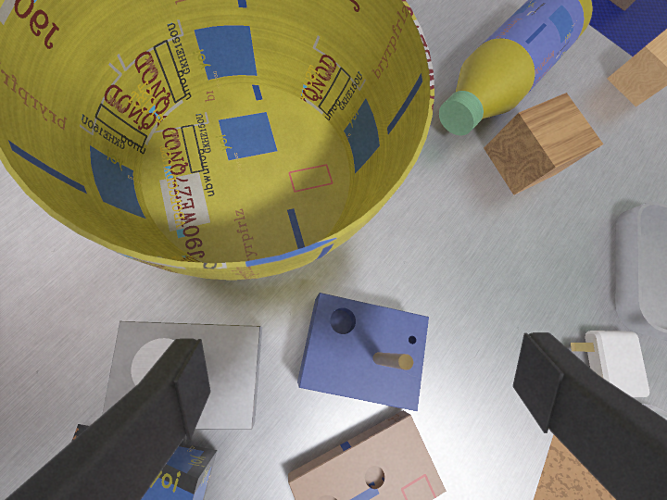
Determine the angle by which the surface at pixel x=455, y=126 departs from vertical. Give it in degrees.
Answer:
0
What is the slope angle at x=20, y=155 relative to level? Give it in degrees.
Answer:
88
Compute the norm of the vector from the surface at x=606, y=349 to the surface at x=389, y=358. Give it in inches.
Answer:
7.2
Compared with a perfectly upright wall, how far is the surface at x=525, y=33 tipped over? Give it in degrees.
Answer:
81
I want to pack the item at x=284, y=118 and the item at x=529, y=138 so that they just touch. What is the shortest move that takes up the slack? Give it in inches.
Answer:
4.0
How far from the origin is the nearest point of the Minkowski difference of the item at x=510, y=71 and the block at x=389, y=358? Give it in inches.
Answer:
5.8
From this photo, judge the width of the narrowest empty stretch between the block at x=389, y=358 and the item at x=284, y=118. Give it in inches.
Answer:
0.8
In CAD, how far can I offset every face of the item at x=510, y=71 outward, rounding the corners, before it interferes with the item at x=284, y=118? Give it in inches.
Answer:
2.5
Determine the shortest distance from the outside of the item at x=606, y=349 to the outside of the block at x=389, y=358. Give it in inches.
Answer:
4.7
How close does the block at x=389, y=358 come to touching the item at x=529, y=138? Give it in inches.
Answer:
5.5
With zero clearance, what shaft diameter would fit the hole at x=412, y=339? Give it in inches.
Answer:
0.2
